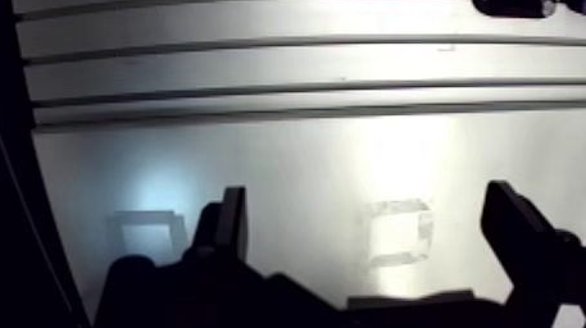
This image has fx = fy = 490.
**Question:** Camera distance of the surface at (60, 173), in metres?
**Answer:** around 0.520 metres

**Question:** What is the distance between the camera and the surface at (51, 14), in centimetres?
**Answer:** around 45.4 centimetres

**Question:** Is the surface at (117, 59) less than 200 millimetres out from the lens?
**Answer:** no

